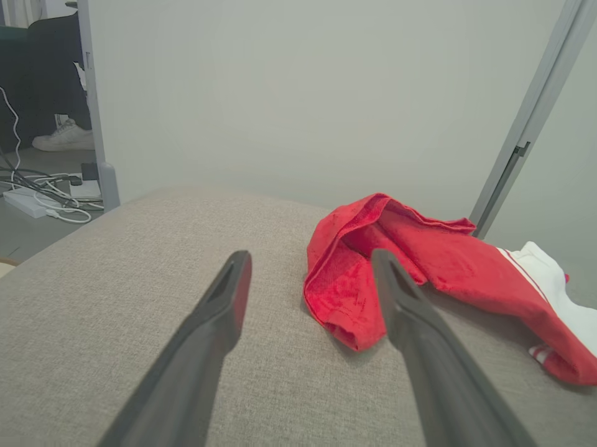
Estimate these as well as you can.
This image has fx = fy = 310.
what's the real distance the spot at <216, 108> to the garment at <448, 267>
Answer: 623 mm
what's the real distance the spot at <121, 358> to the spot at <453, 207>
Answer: 728 mm
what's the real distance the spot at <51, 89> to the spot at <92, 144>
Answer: 297 mm
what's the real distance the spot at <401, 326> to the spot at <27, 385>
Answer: 242 mm
